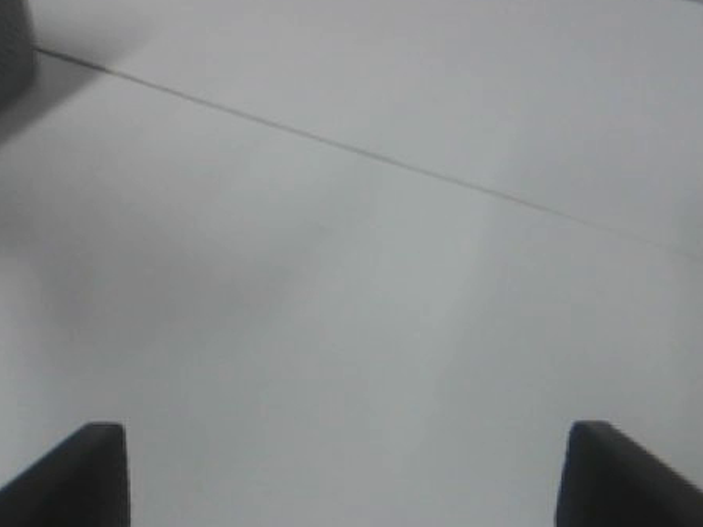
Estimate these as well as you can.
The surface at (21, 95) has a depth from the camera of seventy-four centimetres.
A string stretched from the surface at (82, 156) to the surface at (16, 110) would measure ten centimetres.
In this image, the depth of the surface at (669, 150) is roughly seventy-four centimetres.
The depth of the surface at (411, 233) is sixty-three centimetres.
